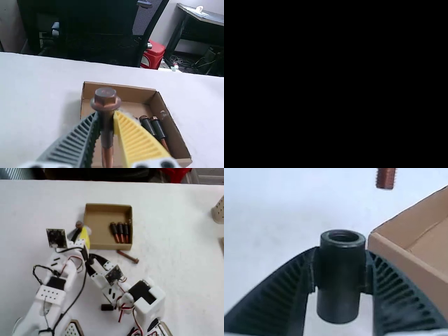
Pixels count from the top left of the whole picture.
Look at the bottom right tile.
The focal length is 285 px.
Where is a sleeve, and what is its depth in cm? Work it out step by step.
Pixel: (342, 277)
Edges: (340, 229), (340, 323)
Size in the image = 323 - 229 = 94 px
Real size ≈ 4.0 cm
Depth = focal length * real size / size in the image = 285 * 4.0 / 94 = 12.1 cm
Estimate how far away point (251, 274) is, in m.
0.210
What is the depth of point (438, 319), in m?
0.086
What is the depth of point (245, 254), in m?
0.228
